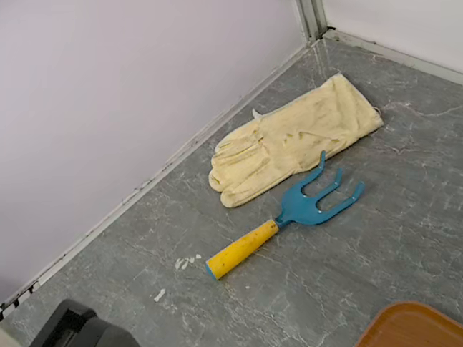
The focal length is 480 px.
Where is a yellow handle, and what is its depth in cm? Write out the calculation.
Position in the image: (225, 261)
Edges: (211, 271), (275, 222)
Apparent span = √((275 - 211)² + (271 - 222)²) = 81 px
Actual span ≈ 9.9 cm
Distance from the camera = focal length × actual span / apparent span = 480 × 9.9 / 81 = 58.7 cm
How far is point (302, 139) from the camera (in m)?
0.687
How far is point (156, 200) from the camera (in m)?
0.744
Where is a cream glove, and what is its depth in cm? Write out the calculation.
Position in the image: (273, 148)
Edges: (209, 178), (364, 97)
Apparent span = √((364 - 209)² + (178 - 97)²) = 175 px
Actual span ≈ 24.3 cm
Distance from the camera = focal length × actual span / apparent span = 480 × 24.3 / 175 = 66.7 cm
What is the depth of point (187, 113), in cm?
80.3
